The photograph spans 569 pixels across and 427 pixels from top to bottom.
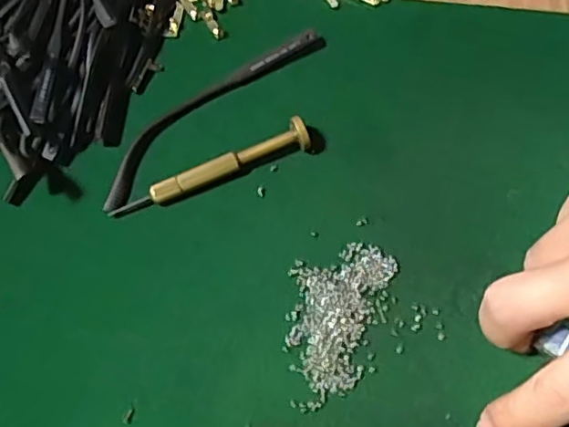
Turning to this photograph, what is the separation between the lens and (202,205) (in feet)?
0.888

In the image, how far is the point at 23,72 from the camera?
0.282 m

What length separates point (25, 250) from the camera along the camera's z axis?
267 millimetres

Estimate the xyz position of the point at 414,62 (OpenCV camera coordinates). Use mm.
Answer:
(64, -74, 297)

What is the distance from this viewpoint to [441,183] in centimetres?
27.0

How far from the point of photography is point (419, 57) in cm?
29.8

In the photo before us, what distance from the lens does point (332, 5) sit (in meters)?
0.312

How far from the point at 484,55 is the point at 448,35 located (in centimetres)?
2.1

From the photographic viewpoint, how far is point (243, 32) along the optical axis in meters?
0.311

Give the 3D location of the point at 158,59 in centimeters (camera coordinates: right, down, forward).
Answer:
(-6.4, -7.7, 30.4)

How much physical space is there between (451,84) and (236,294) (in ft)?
0.472

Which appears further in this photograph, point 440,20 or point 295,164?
point 440,20

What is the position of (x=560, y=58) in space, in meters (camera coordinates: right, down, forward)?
(0.133, -0.074, 0.290)

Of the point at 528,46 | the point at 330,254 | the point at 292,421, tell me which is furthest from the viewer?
the point at 528,46

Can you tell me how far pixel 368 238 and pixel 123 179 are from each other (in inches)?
4.41

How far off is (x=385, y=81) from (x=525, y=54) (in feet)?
0.228

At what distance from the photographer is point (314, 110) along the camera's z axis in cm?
28.6

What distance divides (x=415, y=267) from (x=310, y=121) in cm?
8.4

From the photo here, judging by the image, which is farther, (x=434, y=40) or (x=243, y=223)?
(x=434, y=40)

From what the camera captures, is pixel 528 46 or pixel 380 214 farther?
pixel 528 46

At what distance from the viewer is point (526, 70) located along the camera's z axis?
0.291 metres

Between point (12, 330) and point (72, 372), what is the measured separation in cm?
3.4

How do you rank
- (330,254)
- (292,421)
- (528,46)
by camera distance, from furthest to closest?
1. (528,46)
2. (330,254)
3. (292,421)
